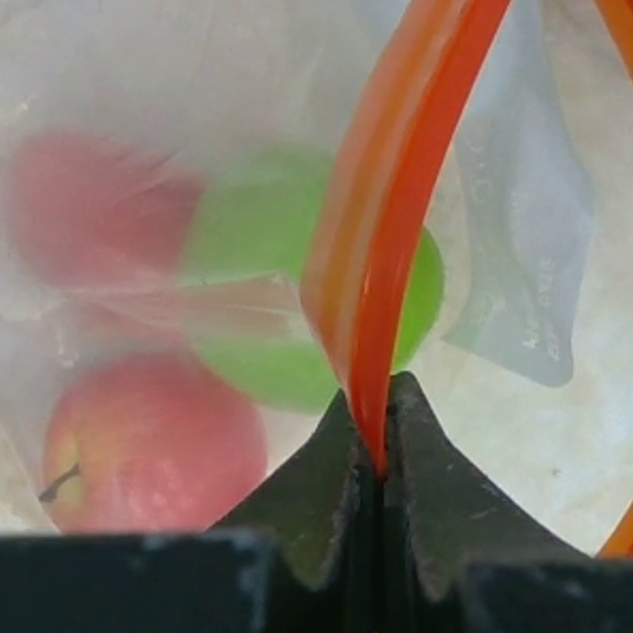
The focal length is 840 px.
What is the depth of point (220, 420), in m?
0.345
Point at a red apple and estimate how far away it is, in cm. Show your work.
Location: (152, 444)
Endpoints: (45, 443), (265, 443)
Size in pixels = 265 − 45 = 220 px
Actual size ≈ 8.8 cm
Depth = focal length × actual size / size in pixels = 840 × 8.8 / 220 = 33.6 cm
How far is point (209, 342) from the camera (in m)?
0.343
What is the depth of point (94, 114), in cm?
33.3
